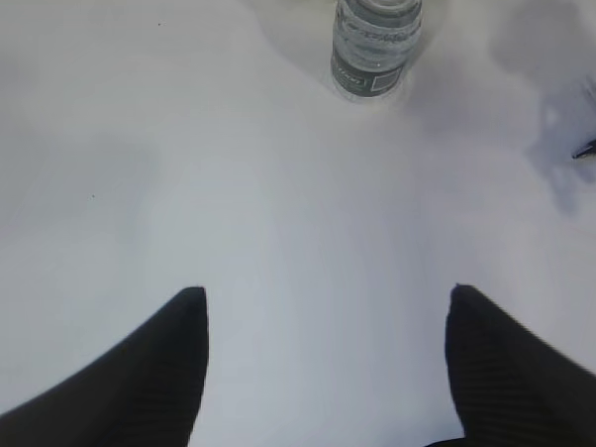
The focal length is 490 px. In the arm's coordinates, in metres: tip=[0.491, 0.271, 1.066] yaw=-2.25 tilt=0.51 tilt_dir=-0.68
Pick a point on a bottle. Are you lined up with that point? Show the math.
Bottle: at (379, 8)
Spot straight below the gripper: (321, 282)
Offset right in the image ≈ 0.033 m
Offset up in the image ≈ 0.166 m
Image right, in the arm's axes = (cos(yaw), sin(yaw)) = (cos(-2.25), sin(-2.25)) = (-0.628, -0.778)
Image up, in the arm's axes = (-sin(yaw), cos(yaw)) = (0.778, -0.628)
Move = offset right × image right + offset up × image up = 0.033 × (-0.628, -0.778) + 0.166 × (0.778, -0.628) = (0.108, -0.130) m
Target = tip + move = (0.491, 0.271) + (0.108, -0.130) = (0.599, 0.141) m
Distance to move = √(0.108² + (-0.130)²) = 0.169 m
Lined up (within 0.02 m)? 0.169 ≥ 0.02, so no
